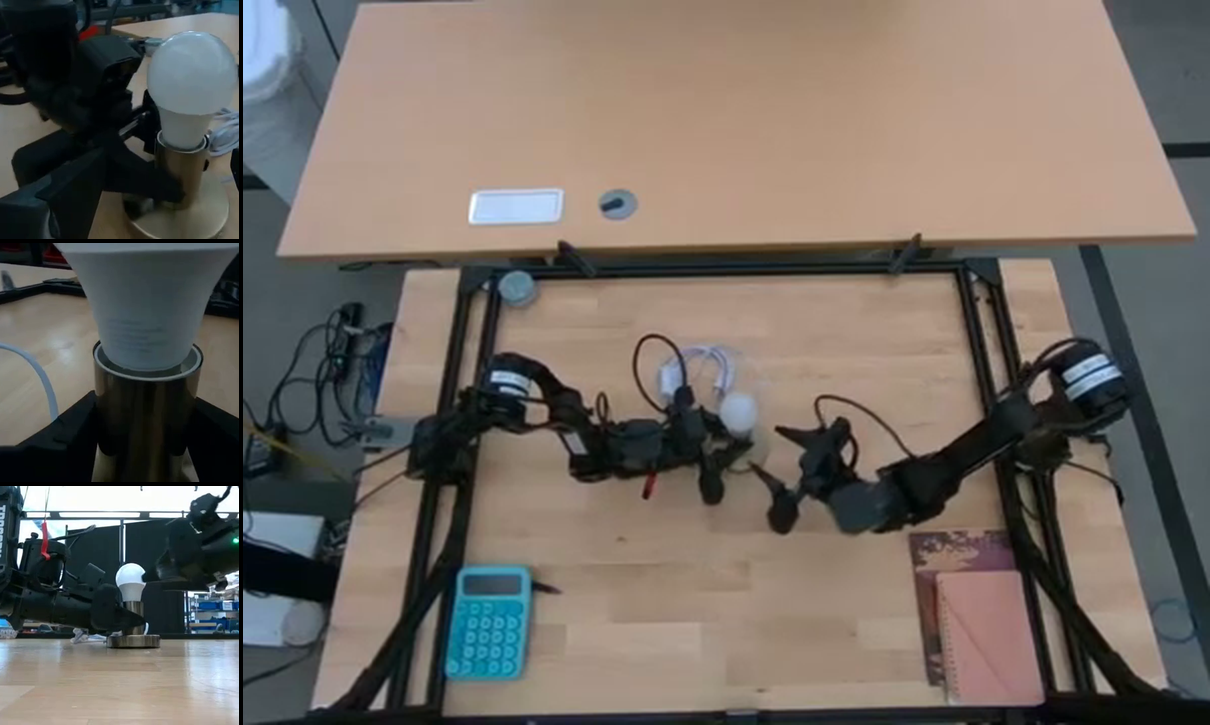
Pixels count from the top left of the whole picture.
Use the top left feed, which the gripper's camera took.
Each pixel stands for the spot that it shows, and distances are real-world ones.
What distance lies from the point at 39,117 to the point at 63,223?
1.050 feet

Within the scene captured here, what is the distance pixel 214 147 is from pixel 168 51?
0.584 ft

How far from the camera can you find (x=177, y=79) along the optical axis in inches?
4.85

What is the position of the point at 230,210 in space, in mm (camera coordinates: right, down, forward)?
(106, 86, 191)

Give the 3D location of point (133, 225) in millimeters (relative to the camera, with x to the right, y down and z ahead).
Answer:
(12, 89, 180)

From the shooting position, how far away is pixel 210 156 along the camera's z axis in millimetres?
253

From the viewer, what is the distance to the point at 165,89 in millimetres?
129

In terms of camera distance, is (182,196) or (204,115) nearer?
(204,115)

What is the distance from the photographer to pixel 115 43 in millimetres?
185

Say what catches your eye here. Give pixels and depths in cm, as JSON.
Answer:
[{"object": "brass socket", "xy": [181, 172], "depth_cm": 16.6}]

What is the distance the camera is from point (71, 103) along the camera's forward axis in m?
0.21

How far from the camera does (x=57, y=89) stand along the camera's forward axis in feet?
0.74

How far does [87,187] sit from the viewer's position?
87 mm

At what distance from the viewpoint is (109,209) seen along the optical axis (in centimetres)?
20.9

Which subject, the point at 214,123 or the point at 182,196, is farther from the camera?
the point at 214,123

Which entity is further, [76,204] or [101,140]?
[101,140]

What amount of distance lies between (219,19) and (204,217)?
1177mm

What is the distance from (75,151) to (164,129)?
0.226 ft
